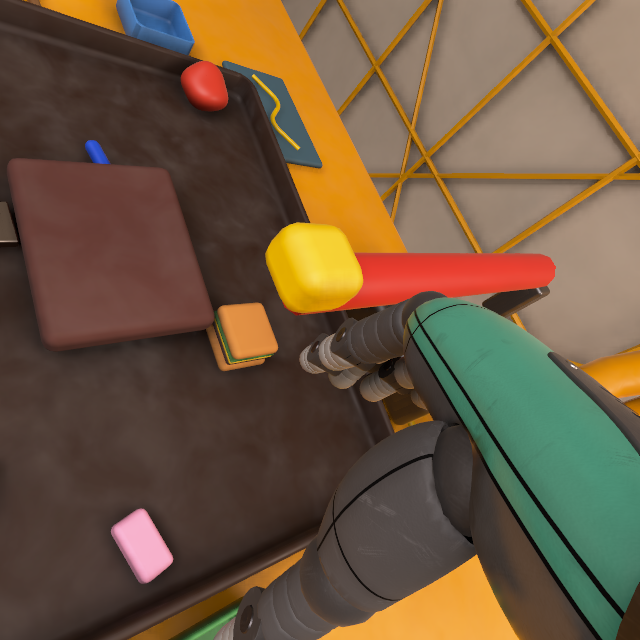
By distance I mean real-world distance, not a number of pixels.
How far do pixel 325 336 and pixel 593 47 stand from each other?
137.7 centimetres

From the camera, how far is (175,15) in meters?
0.57

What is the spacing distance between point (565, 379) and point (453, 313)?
34 mm

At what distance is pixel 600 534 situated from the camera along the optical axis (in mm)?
67

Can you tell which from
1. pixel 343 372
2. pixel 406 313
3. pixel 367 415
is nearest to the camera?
pixel 406 313

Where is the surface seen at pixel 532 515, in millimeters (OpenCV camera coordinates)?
(33, 31, 74)

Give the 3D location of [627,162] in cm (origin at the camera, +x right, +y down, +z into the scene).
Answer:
(73.3, -37.5, 112.2)

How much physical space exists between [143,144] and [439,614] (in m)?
0.51

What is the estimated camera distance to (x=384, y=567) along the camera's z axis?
98mm

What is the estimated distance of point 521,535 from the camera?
74 mm

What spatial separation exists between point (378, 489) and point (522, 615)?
3.3 cm

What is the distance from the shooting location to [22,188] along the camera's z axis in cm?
33.1

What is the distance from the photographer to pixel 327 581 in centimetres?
11.1

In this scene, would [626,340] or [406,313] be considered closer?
[406,313]

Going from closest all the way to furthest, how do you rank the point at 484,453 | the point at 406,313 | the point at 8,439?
the point at 484,453
the point at 406,313
the point at 8,439

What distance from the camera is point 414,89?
1.57 meters

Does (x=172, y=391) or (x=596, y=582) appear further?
(x=172, y=391)

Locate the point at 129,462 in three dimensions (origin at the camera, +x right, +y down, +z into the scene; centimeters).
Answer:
(-12.7, 9.5, 31.5)

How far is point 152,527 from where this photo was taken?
294 millimetres

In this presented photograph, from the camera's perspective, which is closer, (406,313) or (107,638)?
(406,313)

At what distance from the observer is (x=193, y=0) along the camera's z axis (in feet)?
2.13

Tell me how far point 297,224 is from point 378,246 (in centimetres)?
40.4

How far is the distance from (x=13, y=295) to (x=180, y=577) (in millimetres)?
218
